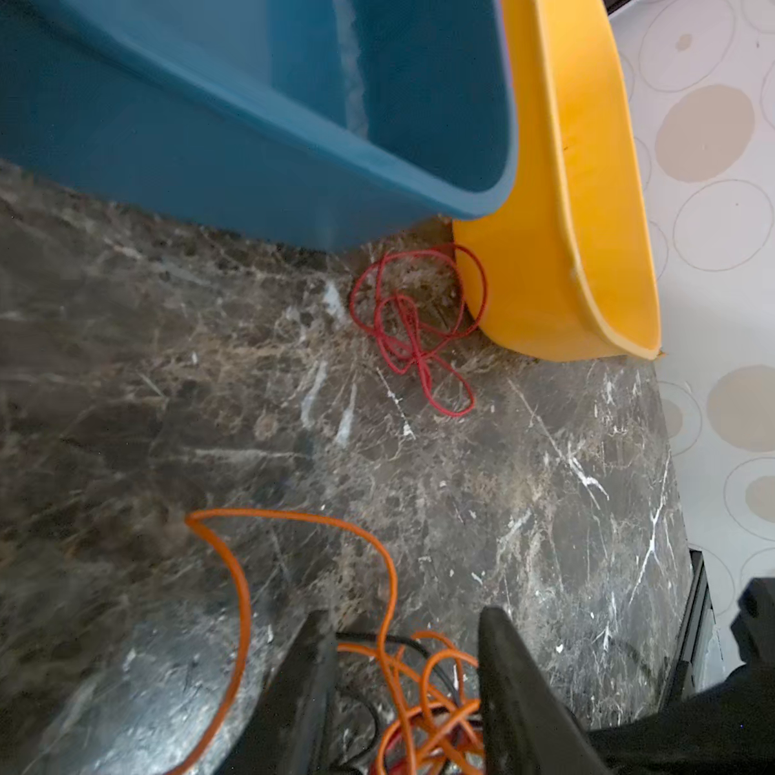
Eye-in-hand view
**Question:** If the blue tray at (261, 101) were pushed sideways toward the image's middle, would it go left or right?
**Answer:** Right.

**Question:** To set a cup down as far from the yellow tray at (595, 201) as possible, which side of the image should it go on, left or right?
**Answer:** Left.

